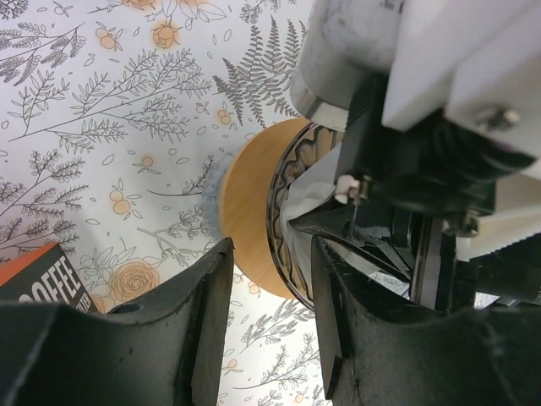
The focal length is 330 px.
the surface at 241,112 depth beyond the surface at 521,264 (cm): 20.2
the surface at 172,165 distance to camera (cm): 28.4
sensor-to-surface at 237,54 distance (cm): 30.3
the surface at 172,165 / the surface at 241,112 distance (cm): 8.0
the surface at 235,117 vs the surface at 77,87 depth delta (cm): 5.2
